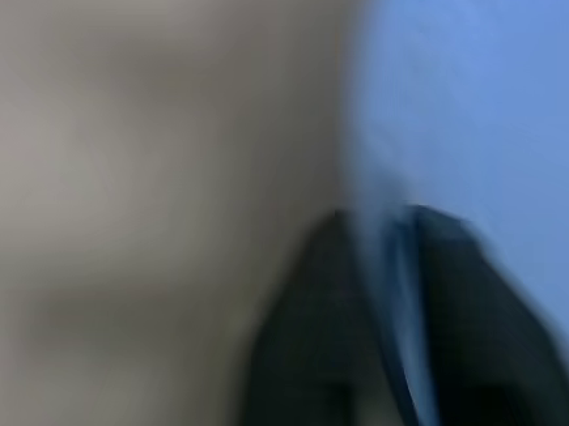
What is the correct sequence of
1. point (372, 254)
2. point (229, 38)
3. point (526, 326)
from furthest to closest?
point (229, 38) → point (372, 254) → point (526, 326)

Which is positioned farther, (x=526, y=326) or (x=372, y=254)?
(x=372, y=254)

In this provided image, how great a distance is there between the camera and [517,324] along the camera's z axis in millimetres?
67

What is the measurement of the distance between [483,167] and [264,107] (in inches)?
1.94

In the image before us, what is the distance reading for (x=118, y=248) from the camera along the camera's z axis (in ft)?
0.34

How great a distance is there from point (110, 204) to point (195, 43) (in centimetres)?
4.2

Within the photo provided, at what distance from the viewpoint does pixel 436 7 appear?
0.371 ft

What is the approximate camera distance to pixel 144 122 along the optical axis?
113mm

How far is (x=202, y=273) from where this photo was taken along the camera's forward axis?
0.10m

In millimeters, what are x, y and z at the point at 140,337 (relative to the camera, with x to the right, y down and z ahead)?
(-26, 23, 100)

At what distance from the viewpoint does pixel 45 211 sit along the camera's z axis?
0.341ft

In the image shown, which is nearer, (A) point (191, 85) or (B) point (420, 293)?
(B) point (420, 293)

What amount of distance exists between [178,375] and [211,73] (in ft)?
0.21

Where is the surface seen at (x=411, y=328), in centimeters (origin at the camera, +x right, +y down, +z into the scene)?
(2.0, 1.9, 8.2)

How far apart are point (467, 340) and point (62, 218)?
7.8 centimetres

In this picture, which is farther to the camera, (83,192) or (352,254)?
(83,192)

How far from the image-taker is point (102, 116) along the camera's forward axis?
0.367 feet

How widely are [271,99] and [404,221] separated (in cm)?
4.2

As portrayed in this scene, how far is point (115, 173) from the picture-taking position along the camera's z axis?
10.8 centimetres

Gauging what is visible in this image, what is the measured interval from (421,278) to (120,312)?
0.186ft

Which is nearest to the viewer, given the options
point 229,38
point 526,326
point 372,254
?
point 526,326

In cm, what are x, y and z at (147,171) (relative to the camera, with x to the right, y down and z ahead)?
(-2.8, -0.9, 10.9)

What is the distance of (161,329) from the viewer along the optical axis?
0.10 metres
